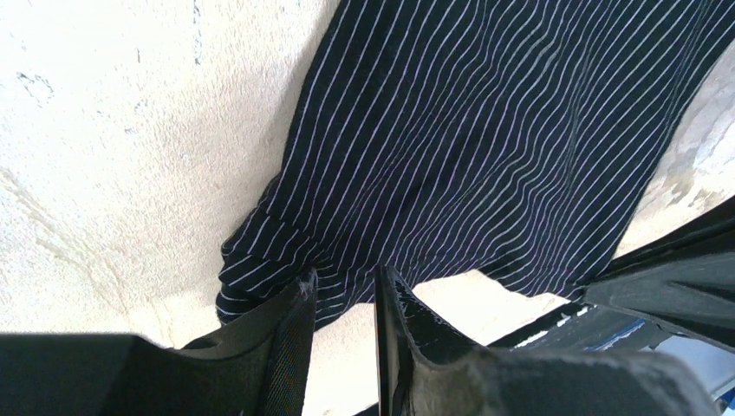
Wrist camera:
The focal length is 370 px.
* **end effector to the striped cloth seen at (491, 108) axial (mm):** 49
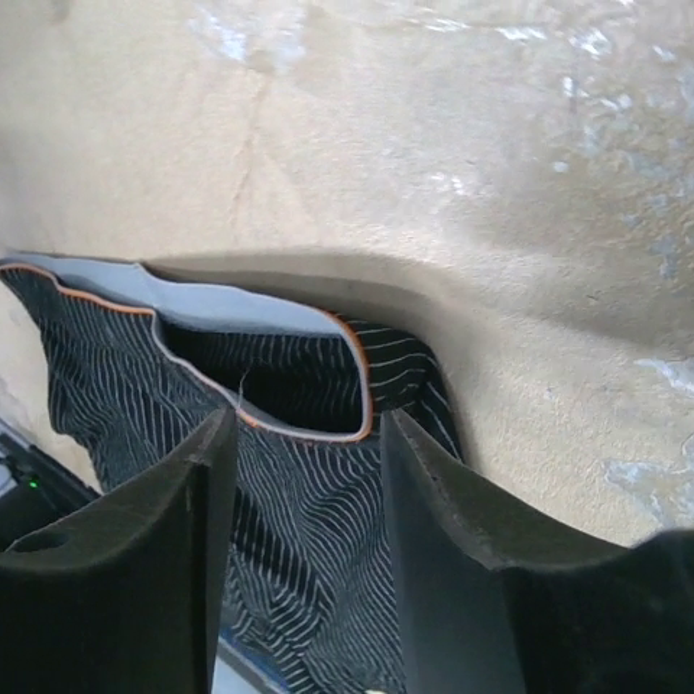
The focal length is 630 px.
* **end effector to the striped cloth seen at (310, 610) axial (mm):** 21
